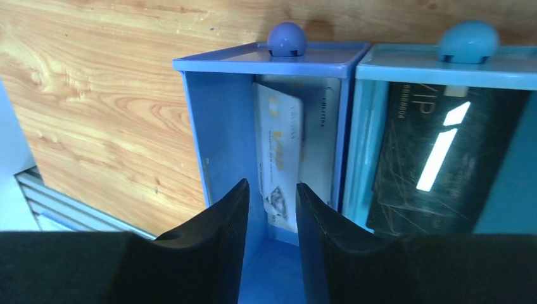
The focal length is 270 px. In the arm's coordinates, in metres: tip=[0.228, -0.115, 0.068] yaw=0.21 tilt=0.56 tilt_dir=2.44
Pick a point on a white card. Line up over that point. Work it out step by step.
White card: pixel (278, 145)
Spot straight below the gripper: (292, 161)
Gap right in the picture ≈ -0.010 m
Gap up in the picture ≈ 0.008 m
Picture right, in the arm's axes = (cos(yaw), sin(yaw)) = (cos(0.21), sin(0.21)) = (0.978, 0.208)
Picture up, in the arm's axes = (-sin(yaw), cos(yaw)) = (-0.208, 0.978)
Move = gap right × picture right + gap up × picture up = -0.010 × (0.978, 0.208) + 0.008 × (-0.208, 0.978) = (-0.011, 0.006) m
New position = tip + move = (0.228, -0.115) + (-0.011, 0.006) = (0.217, -0.109) m
Distance to move = √((-0.011)² + 0.006²) = 0.013 m
Lined up before moving (within 0.02 m)? 0.013 < 0.02, so yes
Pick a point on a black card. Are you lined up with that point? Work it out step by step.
Black card: pixel (418, 158)
Spot straight below the gripper: (292, 161)
Gap right in the picture ≈ 0.072 m
Gap up in the picture ≈ 0.015 m
Picture right, in the arm's axes = (cos(yaw), sin(yaw)) = (cos(0.21), sin(0.21)) = (0.978, 0.208)
Picture up, in the arm's axes = (-sin(yaw), cos(yaw)) = (-0.208, 0.978)
Move = gap right × picture right + gap up × picture up = 0.072 × (0.978, 0.208) + 0.015 × (-0.208, 0.978) = (0.067, 0.030) m
New position = tip + move = (0.228, -0.115) + (0.067, 0.030) = (0.295, -0.085) m
Distance to move = √(0.067² + 0.030²) = 0.073 m
Lined up (within 0.02 m)? 0.073 ≥ 0.02, so no
